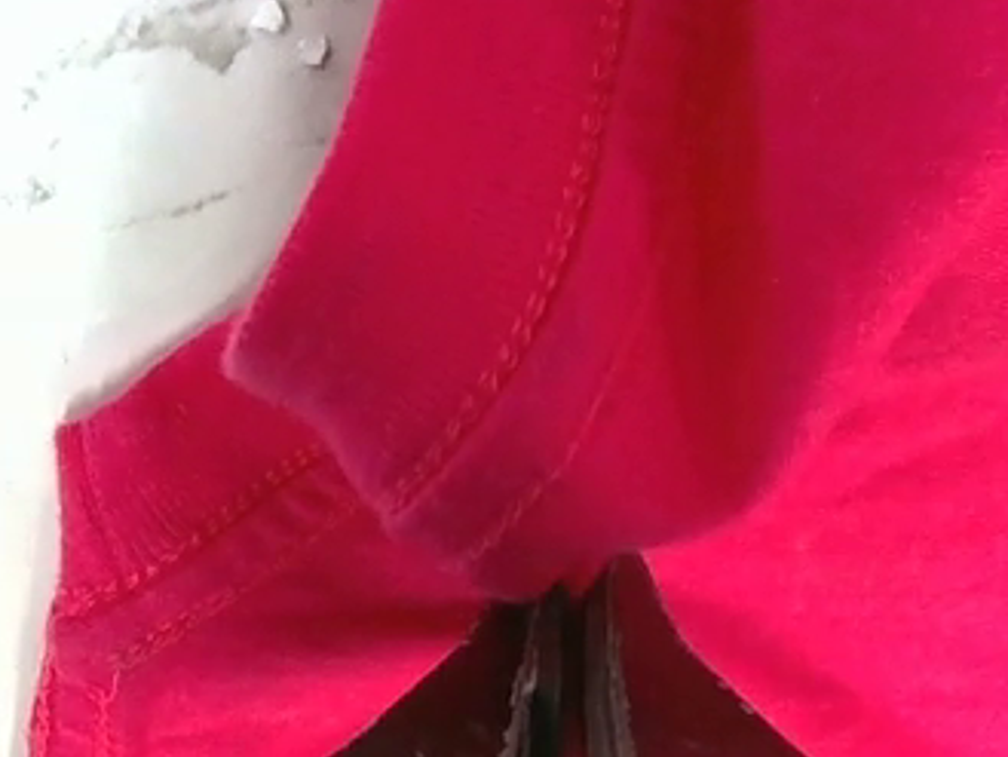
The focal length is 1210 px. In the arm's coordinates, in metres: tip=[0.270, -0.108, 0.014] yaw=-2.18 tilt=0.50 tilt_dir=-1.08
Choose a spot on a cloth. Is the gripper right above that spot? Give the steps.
Cloth: at (932, 182)
Spot straight below the gripper: (562, 547)
Error right in the image ≈ 0.040 m
Error up in the image ≈ 0.047 m
Image right, in the arm's axes = (cos(yaw), sin(yaw)) = (cos(-2.18), sin(-2.18)) = (-0.572, -0.820)
Image up, in the arm's axes = (-sin(yaw), cos(yaw)) = (0.820, -0.572)
Move = error right · image right + error up · image up = 0.040 · (-0.572, -0.820) + 0.047 · (0.820, -0.572) = (0.016, -0.060) m
New position = tip + move = (0.270, -0.108) + (0.016, -0.060) = (0.286, -0.168) m
Distance to move = √(0.016² + (-0.060)²) = 0.062 m
Lined up (within 0.02 m)? 0.062 ≥ 0.02, so no
